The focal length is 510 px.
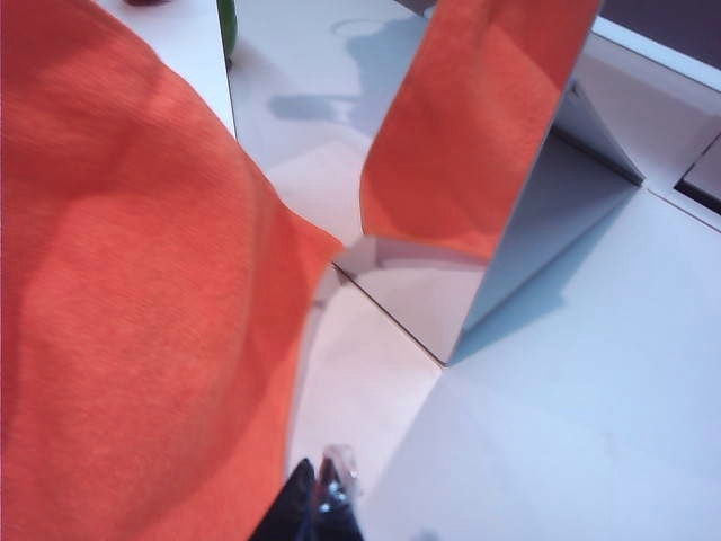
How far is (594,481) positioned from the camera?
0.836 feet

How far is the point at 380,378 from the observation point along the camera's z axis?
0.932 feet

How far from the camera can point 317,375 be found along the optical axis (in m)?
0.284

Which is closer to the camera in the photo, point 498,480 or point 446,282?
point 498,480

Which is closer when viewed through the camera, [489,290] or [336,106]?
[489,290]

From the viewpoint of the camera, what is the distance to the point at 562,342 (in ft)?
0.982

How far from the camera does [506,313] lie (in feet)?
1.015

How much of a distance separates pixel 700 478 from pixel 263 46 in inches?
17.74

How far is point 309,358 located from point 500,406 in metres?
0.108

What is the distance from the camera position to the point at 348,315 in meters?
0.307

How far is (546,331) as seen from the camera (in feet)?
0.993

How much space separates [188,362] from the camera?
0.743 feet

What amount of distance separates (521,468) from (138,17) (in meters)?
0.499

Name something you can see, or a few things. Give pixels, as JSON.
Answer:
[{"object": "cloth", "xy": [136, 317]}, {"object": "mirror", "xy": [484, 135]}]

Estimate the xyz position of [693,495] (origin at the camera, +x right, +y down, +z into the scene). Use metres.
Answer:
(0.161, 0.112, 0.252)

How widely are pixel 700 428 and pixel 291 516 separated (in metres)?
0.272

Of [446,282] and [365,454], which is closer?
[365,454]

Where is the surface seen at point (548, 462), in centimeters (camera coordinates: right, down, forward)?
(9.1, 9.8, 26.0)
